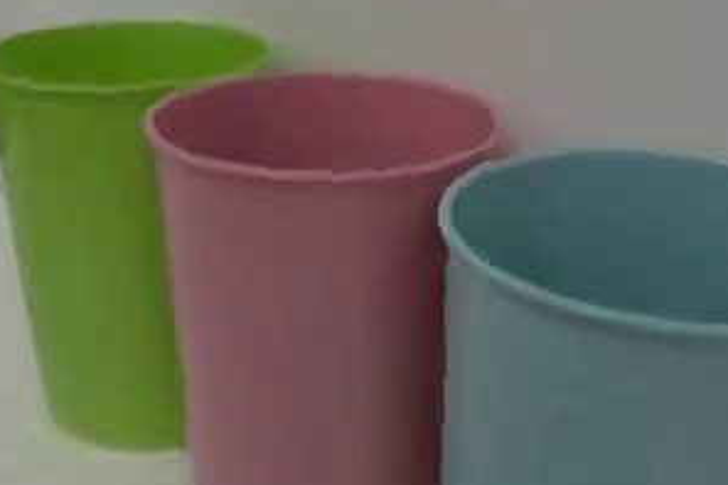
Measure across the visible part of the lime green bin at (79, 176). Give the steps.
Physical size ≈ 26.7 cm
Opposite edges: (120, 23), (120, 446)
Size in pixels = 446 − 23 = 423 px
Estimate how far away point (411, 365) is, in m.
0.430
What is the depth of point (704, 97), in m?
0.422
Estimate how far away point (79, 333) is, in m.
0.547
